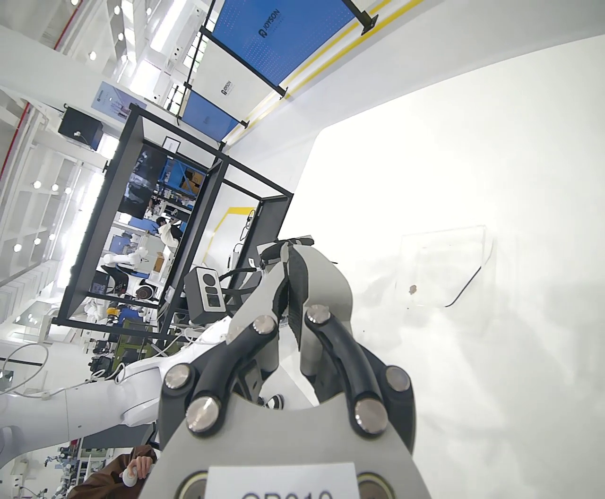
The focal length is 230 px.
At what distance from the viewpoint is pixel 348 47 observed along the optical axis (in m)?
1.98

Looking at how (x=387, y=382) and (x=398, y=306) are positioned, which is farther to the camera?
(x=398, y=306)

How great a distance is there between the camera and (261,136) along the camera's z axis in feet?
10.16

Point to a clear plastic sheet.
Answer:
(445, 264)

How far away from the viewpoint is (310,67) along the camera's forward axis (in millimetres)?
2373

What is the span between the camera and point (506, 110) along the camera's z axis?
271 millimetres

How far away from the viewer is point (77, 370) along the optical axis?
3.07m

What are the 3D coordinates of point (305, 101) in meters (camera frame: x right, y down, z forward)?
(0.095, -1.553, 2.358)

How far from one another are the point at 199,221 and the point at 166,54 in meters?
5.06

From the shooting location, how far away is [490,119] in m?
0.28

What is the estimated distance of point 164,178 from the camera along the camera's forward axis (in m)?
3.11

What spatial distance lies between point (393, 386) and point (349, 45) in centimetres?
274.3

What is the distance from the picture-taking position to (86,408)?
34.9cm

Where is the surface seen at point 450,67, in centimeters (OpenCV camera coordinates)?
(81.4, -94.6, 109.0)

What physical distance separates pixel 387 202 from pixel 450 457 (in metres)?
0.34

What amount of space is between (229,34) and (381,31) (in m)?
1.50

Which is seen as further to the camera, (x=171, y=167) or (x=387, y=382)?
(x=171, y=167)
